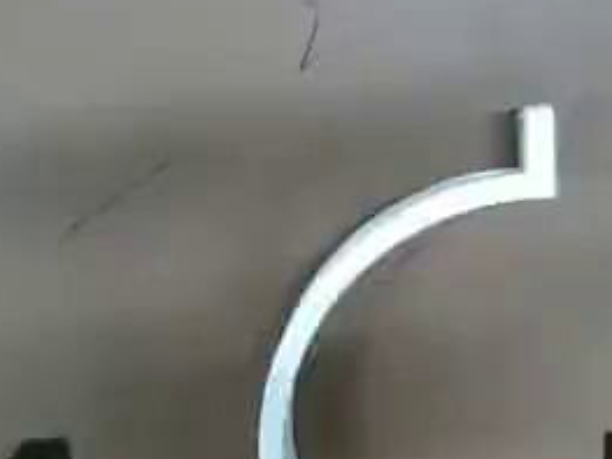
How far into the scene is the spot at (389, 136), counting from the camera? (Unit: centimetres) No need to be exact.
~26 centimetres
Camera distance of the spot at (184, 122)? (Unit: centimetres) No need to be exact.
~26 centimetres
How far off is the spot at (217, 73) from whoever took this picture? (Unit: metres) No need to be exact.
~0.26 metres
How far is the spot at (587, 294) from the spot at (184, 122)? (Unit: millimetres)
~128 millimetres
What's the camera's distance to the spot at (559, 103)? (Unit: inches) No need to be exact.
~10 inches
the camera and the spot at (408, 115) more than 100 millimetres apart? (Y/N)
Y
